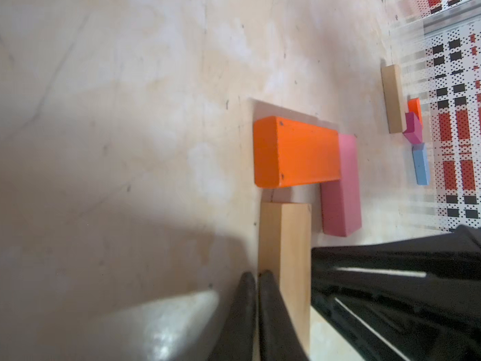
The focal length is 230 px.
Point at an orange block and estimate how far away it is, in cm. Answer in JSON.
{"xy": [295, 148], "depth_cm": 10.7}
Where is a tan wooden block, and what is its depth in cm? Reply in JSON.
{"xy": [284, 238], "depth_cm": 9.9}
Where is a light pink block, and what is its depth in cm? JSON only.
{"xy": [340, 192], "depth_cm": 14.1}
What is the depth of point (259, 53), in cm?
11.5
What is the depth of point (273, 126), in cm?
9.9
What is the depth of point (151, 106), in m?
0.07
